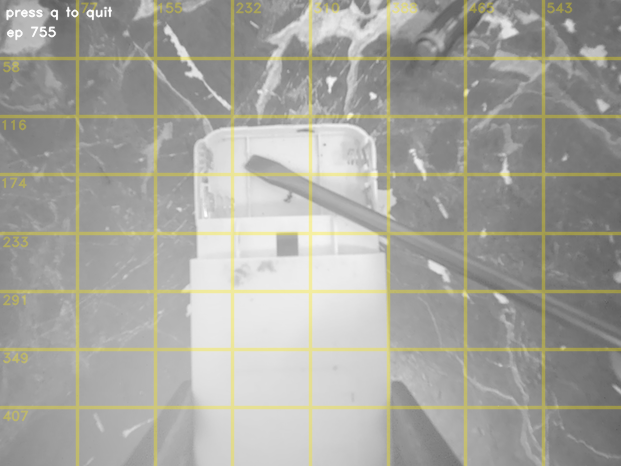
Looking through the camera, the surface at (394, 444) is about 3.4 inches away.
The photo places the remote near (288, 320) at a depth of 3.3 inches.
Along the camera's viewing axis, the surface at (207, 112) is 3.9 inches out.
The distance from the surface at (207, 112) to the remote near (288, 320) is 2.6 inches.
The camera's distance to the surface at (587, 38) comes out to 4.1 inches.
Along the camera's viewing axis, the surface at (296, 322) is 3.3 inches out.
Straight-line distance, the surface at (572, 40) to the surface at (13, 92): 7.1 inches.
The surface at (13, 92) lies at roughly 3.8 inches from the camera.
